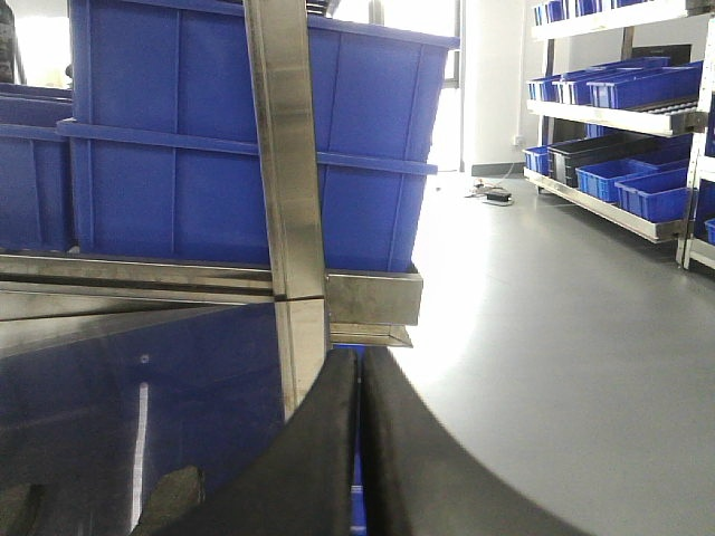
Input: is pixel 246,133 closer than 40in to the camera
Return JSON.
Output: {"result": true}
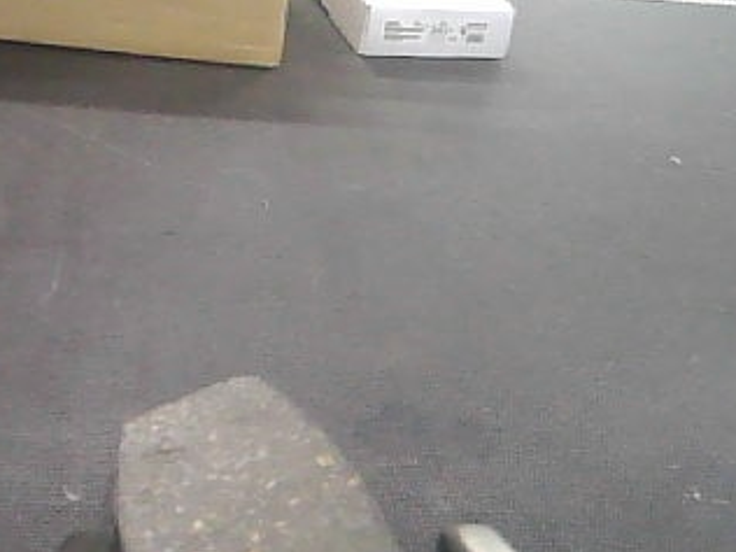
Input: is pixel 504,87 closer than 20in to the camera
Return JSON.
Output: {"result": false}
